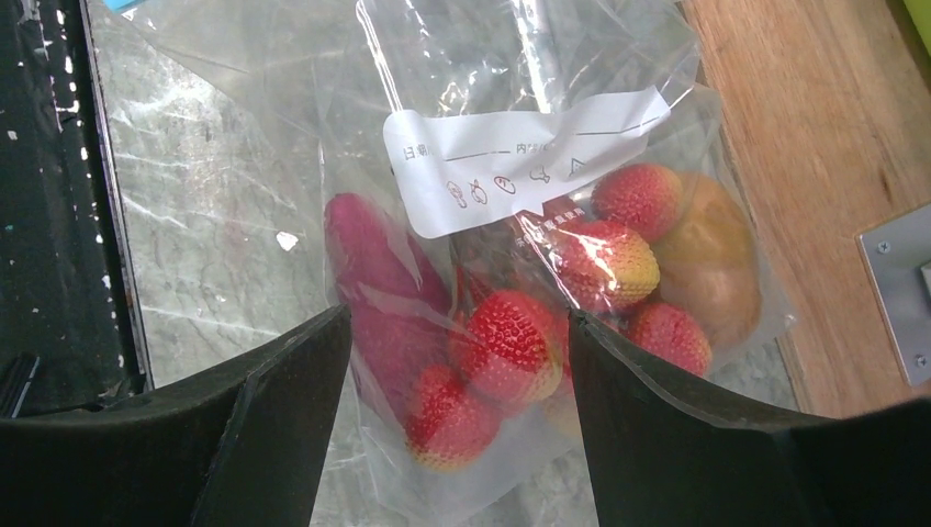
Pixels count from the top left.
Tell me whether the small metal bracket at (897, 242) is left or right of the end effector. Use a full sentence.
The side of the gripper that the small metal bracket at (897, 242) is on is the right.

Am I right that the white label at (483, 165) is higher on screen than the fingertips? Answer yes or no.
Yes.

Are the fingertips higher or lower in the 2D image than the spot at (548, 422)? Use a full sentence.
The fingertips are higher in the 2D image.

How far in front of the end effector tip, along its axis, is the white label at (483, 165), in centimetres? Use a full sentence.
Looking down the gripper's axis, the fingertips are behind the white label at (483, 165) by 5.3 centimetres.

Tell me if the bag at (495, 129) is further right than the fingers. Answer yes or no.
yes

